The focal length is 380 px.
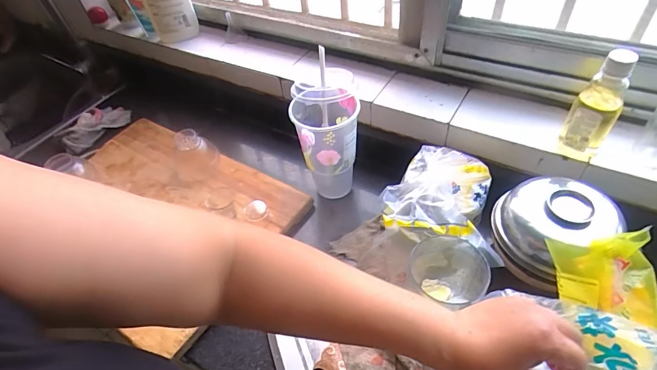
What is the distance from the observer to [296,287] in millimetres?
310

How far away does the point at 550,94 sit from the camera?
2.045 feet

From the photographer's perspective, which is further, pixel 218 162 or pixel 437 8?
pixel 218 162

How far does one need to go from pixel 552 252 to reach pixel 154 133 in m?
0.775

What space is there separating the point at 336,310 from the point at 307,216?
0.378 metres

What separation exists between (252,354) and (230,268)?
280 millimetres

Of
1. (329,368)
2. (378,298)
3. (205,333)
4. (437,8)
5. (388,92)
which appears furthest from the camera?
(388,92)

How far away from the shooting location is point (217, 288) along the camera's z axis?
293 millimetres

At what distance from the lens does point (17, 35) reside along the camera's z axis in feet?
3.818

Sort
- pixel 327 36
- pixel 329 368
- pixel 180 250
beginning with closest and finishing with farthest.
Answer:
pixel 180 250 → pixel 329 368 → pixel 327 36

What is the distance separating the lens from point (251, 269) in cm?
30.1

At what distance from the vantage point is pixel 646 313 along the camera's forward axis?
1.417ft

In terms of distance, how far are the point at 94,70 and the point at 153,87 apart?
0.433ft

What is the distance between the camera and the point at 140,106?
1.022 metres

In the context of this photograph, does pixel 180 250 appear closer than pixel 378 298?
Yes

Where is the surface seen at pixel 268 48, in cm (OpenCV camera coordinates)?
(-13.3, -30.0, 84.6)

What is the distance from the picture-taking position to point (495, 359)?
29.9cm

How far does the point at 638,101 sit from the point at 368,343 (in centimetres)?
53.8

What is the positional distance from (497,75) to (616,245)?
33.0 centimetres

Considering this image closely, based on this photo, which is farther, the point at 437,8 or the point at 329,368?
the point at 437,8

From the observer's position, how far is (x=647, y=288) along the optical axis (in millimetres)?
444

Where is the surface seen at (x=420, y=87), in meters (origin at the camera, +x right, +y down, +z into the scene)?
(0.169, -0.177, 0.703)

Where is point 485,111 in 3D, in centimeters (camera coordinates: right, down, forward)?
(28.4, -13.2, 69.5)
